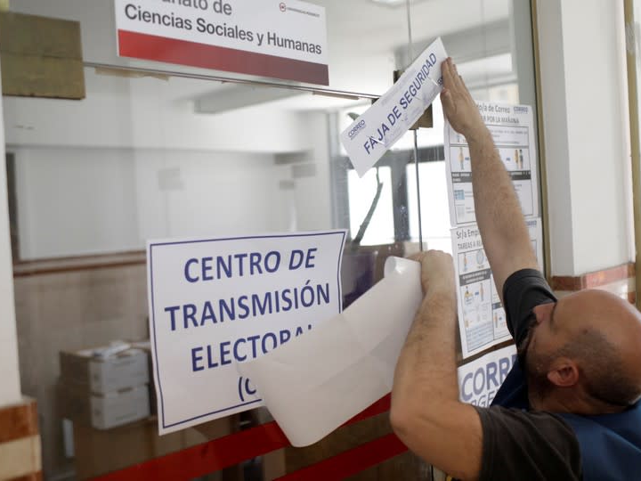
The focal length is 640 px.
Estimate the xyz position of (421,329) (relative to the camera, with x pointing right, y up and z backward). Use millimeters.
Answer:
(213, -187, -1353)

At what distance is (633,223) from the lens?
2.90 meters

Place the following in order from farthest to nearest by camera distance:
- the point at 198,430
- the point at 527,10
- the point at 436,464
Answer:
the point at 527,10
the point at 198,430
the point at 436,464

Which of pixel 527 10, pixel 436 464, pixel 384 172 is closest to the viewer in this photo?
pixel 436 464

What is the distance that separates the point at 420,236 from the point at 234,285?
2.39 ft

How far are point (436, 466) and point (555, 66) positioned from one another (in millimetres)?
1789

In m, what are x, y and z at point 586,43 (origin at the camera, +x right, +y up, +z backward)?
(1.06, 0.79, -2.57)

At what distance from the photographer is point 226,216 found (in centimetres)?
149

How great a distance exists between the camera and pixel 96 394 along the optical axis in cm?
129

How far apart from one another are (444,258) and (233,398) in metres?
0.65

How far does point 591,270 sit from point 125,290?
78.2 inches

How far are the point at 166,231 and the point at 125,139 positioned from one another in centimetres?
21

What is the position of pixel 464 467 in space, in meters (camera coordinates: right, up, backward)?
(0.26, -0.40, -1.14)

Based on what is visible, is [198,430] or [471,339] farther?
[471,339]

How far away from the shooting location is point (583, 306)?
1.25 m

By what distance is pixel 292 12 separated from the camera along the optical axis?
1.57 meters

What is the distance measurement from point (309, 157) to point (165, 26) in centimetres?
52

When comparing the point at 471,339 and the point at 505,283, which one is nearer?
the point at 505,283

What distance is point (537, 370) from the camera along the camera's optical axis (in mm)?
1335

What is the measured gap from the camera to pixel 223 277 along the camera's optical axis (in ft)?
4.78

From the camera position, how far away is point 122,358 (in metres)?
1.32

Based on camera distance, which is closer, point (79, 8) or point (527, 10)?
point (79, 8)

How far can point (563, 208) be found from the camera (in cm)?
248
